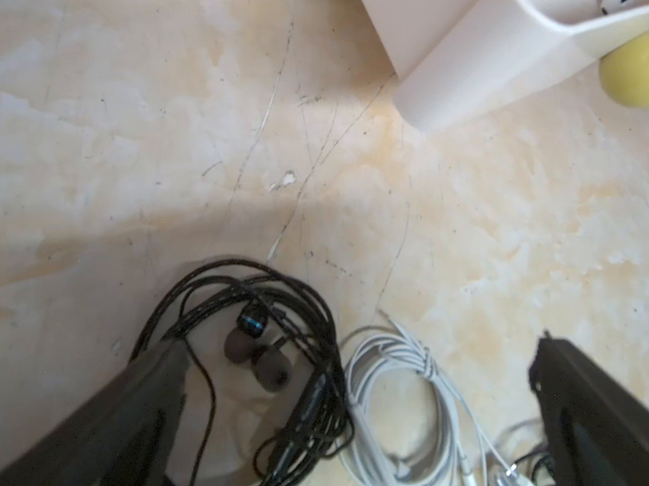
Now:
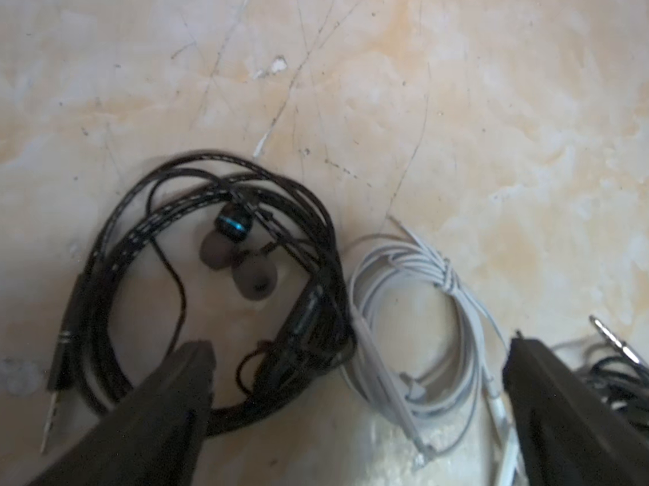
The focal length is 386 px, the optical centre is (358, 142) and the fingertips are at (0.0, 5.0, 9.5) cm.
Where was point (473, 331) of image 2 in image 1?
[449, 413]
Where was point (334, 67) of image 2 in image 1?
[334, 179]
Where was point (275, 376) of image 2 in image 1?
[285, 460]
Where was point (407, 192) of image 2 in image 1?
[393, 287]
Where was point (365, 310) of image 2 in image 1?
[360, 397]
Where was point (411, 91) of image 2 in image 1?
[395, 198]
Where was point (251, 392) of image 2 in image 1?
[264, 476]
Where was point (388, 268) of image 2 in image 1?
[378, 358]
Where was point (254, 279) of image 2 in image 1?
[274, 373]
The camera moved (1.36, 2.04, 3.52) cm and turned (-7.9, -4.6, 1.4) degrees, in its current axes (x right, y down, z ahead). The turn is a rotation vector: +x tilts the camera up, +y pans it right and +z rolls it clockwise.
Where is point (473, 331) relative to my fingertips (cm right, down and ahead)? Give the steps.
Same point in image 1: (449, 413)
Lens distortion: small, but non-square pixels can throw off triangulation
Estimated depth ≈ 14.1 cm
Right of the camera ≈ 4.2 cm
Down from the camera ≈ 6.5 cm
From the fingertips = (right, down, depth) - fingertips = (4.2, 6.5, 14.1) - (0.0, 5.0, 9.5) = (4.2, 1.5, 4.6) cm
Is that point where the fingertips would close? no
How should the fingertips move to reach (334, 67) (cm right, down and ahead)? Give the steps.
Same point in image 1: (334, 179)
Lens distortion: small, but non-square pixels can throw off triangulation
Estimated depth ≈ 16.4 cm
Right of the camera ≈ -1.0 cm
Down from the camera ≈ -3.0 cm
From the fingertips = (right, down, depth) - fingertips = (-1.0, -3.0, 16.4) - (0.0, 5.0, 9.5) = (-1.0, -8.0, 6.9) cm
Is that point where the fingertips would close? no
